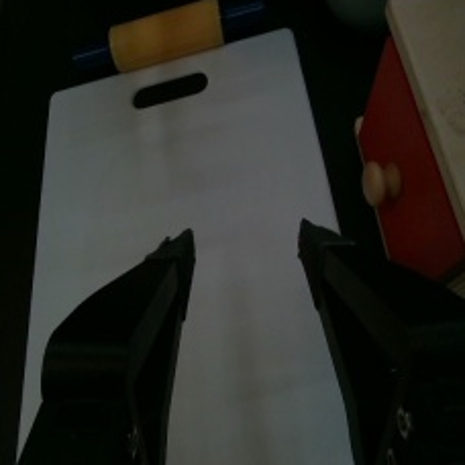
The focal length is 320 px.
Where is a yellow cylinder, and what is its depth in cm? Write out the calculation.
Location: (194, 27)
Endpoints: (111, 51), (218, 20)
Size in pixels = √((218 − 111)² + (51 − 20)²) = 111 px
Actual size ≈ 10.9 cm
Depth = focal length × actual size / size in pixels = 320 × 10.9 / 111 = 31.4 cm
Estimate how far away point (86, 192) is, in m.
0.30
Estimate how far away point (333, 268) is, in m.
0.11
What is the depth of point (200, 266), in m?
0.26
